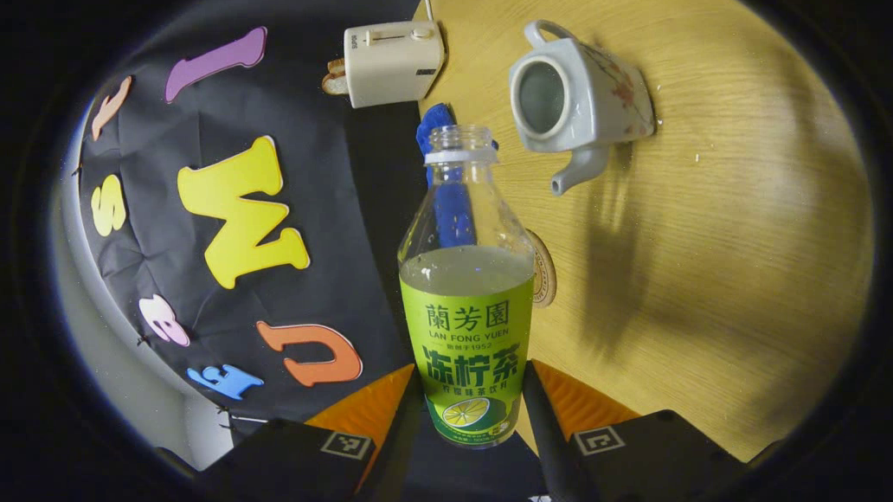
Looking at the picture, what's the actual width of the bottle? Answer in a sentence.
A gripper closing on the bottle needs an opening of about 4.8 cm.

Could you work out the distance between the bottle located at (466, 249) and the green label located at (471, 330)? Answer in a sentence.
Between the bottle located at (466, 249) and the green label located at (471, 330), the distance is 3.2 cm.

